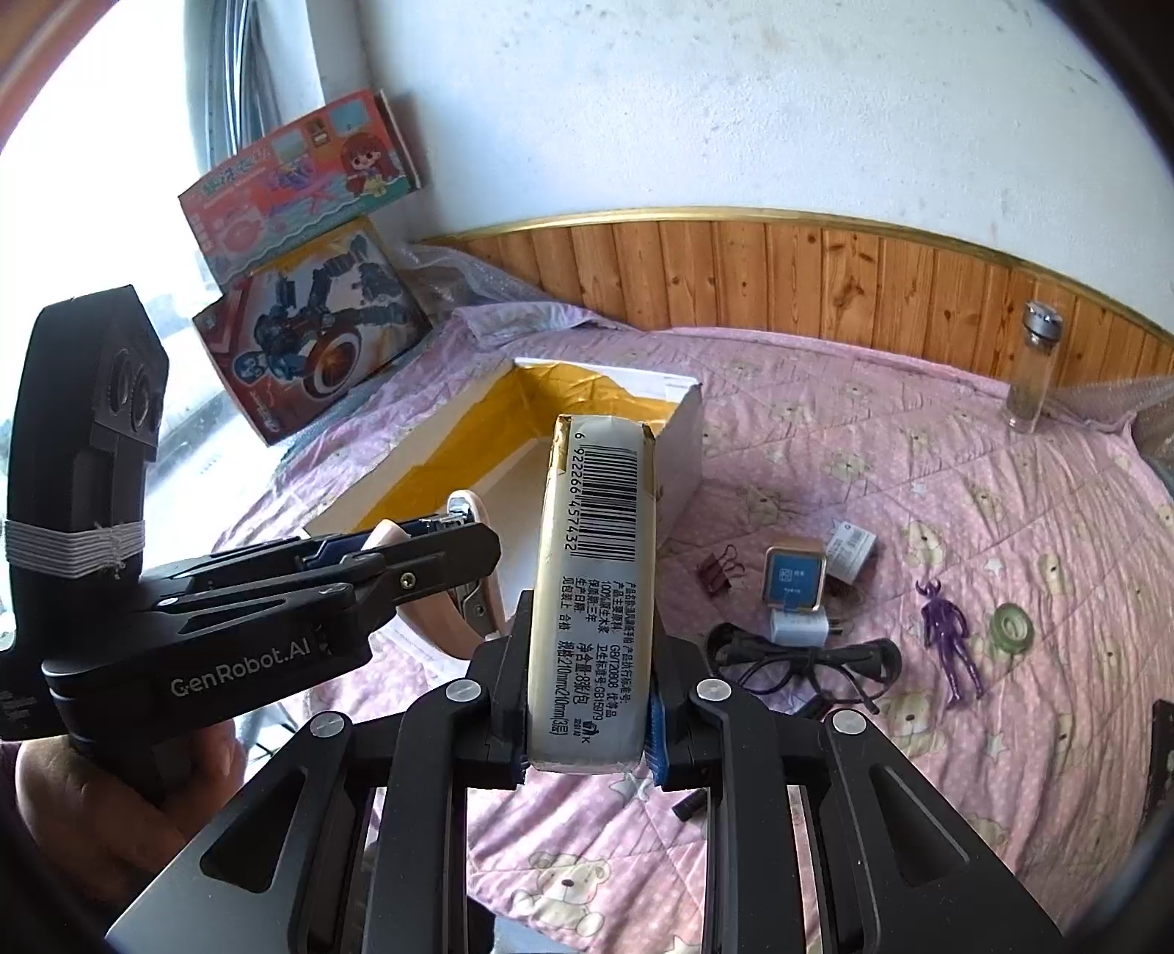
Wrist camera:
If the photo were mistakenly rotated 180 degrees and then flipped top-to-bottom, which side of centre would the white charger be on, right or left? left
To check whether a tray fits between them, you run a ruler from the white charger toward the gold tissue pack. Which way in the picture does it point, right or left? left
